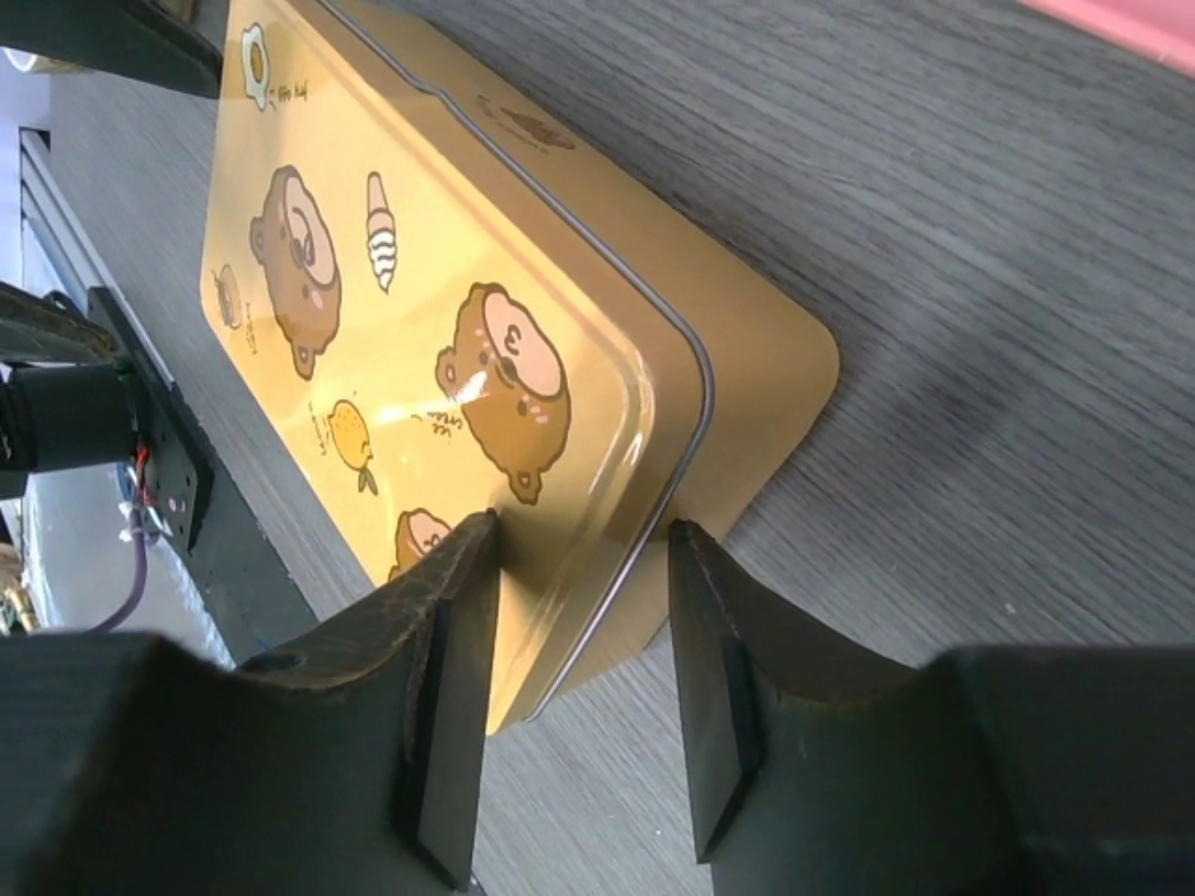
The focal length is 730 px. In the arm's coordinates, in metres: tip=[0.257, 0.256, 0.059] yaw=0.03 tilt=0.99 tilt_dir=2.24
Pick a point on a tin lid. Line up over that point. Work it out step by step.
Tin lid: pixel (542, 336)
Spot straight below the gripper: (586, 535)
Offset right in the image ≈ 0.006 m (measured parallel to the ground, though from here the point appears left of the landing spot)
Offset up in the image ≈ 0.040 m
Image right, in the arm's axes = (cos(yaw), sin(yaw)) = (cos(0.03), sin(0.03)) = (1.000, 0.030)
Image up, in the arm's axes = (-sin(yaw), cos(yaw)) = (-0.030, 1.000)
Move = offset right × image right + offset up × image up = 0.006 × (1.000, 0.030) + 0.040 × (-0.030, 1.000) = (0.005, 0.040) m
Goal = tip + move = (0.257, 0.256) + (0.005, 0.040) = (0.262, 0.296) m
Length of the move = √(0.005² + 0.040²) = 0.040 m
Lined up before the move (within 0.02 m)? 0.040 ≥ 0.02, so no
